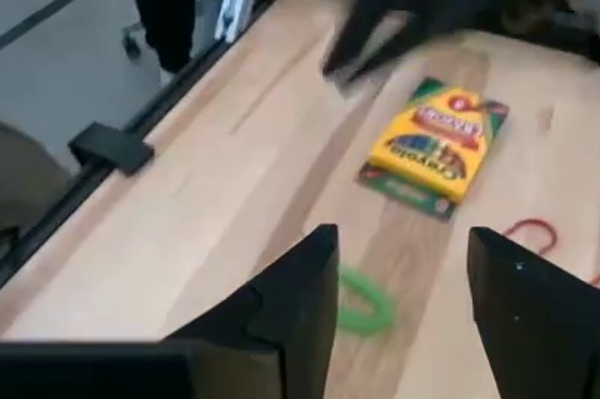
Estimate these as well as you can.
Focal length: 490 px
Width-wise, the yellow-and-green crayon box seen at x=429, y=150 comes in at 2.8 in.
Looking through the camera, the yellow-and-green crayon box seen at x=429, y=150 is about 13.5 in away.
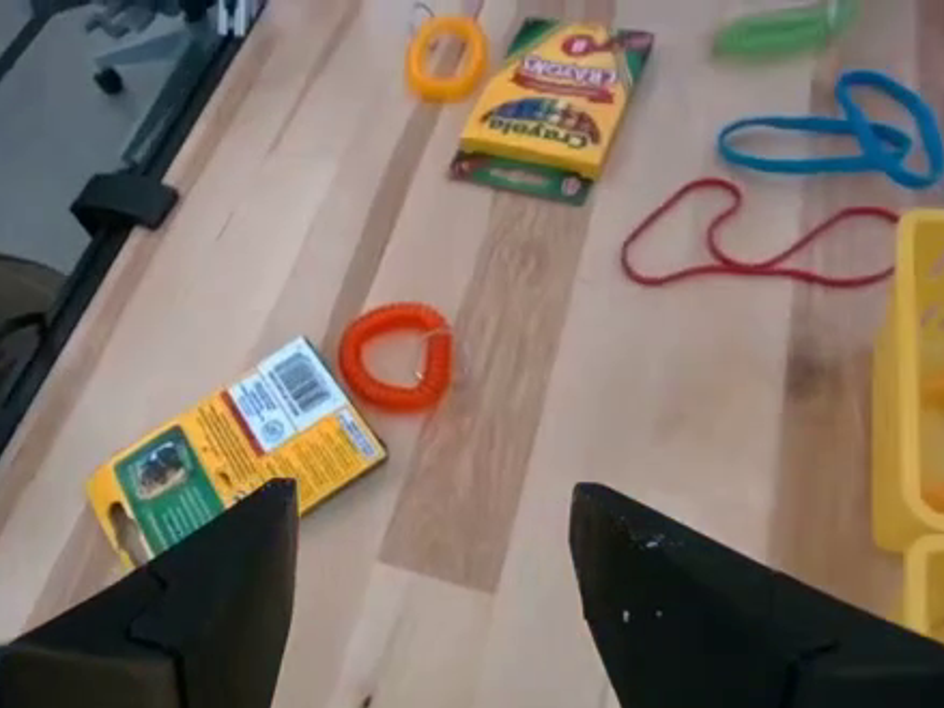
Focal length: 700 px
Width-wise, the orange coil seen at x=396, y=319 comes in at 1.9 in.
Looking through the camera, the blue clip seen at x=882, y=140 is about 12.5 in away.
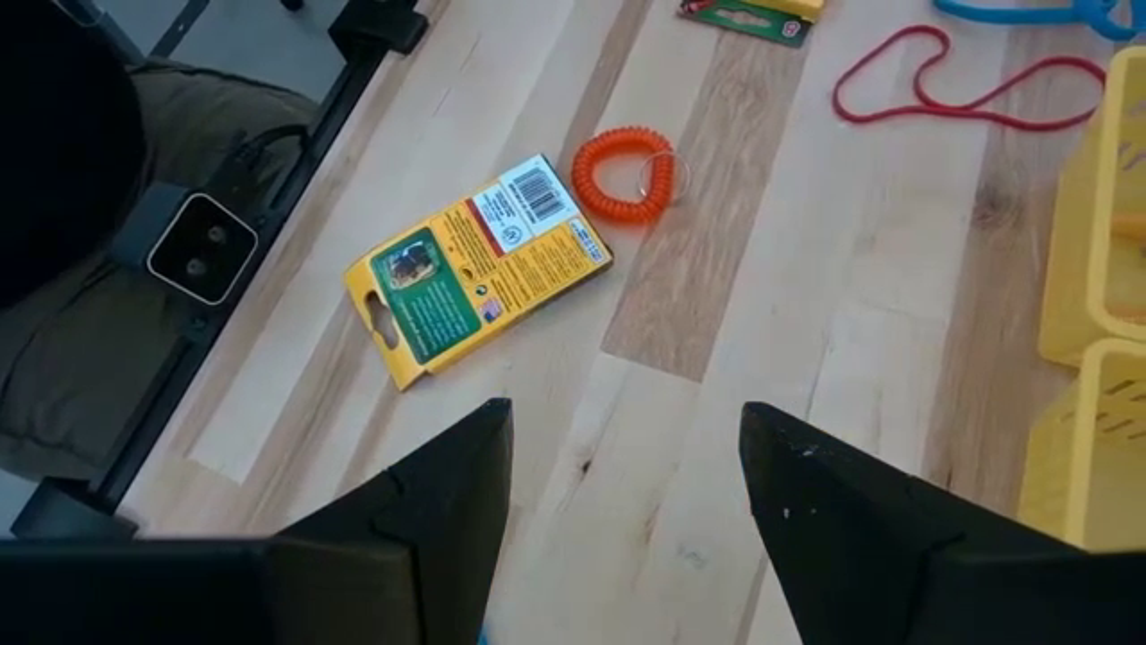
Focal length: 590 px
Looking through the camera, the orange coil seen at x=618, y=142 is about 11.4 in away.
